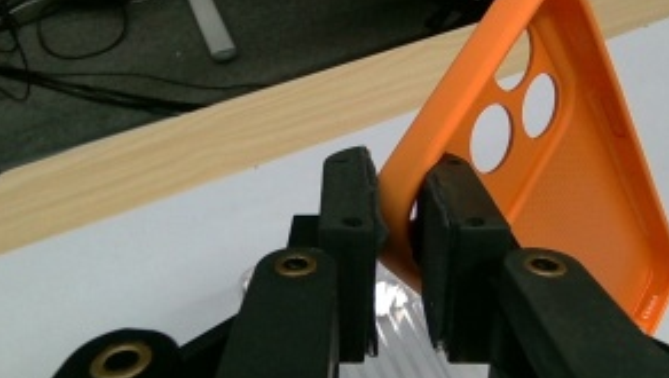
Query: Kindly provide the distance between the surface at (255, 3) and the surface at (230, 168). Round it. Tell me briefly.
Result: About 1.3 m.
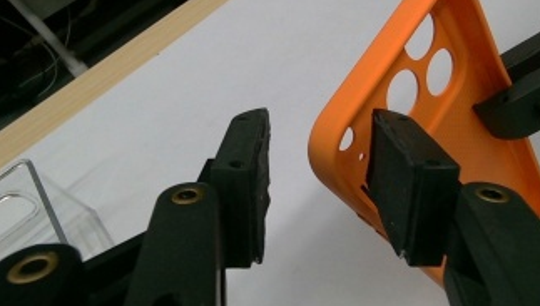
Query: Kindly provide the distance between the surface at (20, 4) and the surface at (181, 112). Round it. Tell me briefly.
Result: About 1.4 m.
